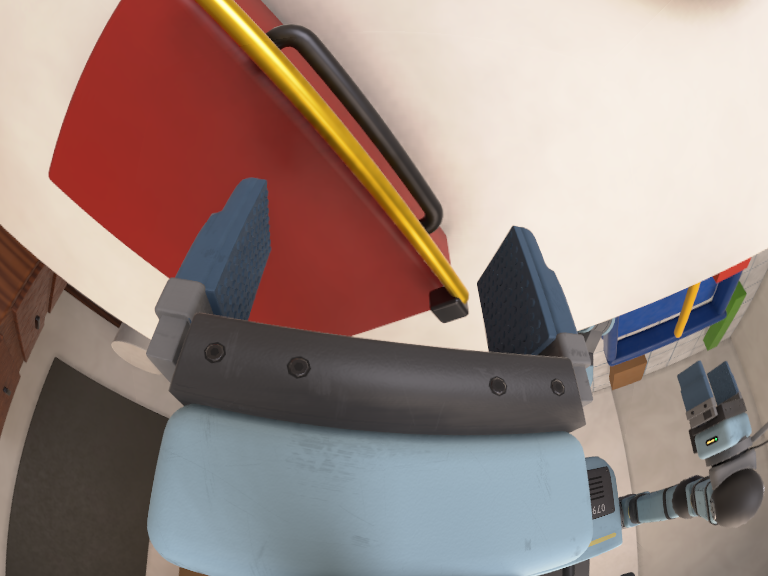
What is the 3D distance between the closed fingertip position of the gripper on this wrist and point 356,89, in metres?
0.062

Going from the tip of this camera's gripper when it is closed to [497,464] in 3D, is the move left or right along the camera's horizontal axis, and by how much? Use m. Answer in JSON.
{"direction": "right", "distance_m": 0.022}

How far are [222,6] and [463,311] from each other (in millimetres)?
194

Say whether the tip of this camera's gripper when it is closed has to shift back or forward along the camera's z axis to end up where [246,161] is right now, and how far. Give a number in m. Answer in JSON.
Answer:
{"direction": "forward", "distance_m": 0.018}

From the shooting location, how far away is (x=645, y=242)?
0.882 feet

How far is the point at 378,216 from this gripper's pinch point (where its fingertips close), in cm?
5.0

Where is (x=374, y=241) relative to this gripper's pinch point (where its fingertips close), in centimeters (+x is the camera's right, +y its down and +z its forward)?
(-0.6, -0.6, 6.1)

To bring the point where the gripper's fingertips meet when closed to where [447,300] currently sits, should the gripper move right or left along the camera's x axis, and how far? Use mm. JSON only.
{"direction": "right", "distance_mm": 37}

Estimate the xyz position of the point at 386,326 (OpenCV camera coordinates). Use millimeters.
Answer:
(3, 47, 399)

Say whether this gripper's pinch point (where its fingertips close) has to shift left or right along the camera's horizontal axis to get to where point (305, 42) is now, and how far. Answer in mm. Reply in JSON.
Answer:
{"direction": "left", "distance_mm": 31}

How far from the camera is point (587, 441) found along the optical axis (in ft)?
8.452

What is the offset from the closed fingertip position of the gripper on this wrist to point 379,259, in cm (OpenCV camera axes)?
(-0.4, 0.3, 7.2)

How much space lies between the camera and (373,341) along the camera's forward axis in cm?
6.9

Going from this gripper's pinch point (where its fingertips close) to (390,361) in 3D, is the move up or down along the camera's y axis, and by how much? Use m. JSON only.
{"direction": "down", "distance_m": 0.036}

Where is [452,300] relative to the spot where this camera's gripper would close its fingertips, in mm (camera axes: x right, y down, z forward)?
(39, 28, 59)

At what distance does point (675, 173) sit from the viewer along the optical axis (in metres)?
0.201

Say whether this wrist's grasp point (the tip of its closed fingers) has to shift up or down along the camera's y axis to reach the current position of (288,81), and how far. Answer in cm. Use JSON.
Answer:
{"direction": "up", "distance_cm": 5.2}

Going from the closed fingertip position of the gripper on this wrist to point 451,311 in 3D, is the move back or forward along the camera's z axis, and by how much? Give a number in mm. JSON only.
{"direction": "forward", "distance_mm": 65}
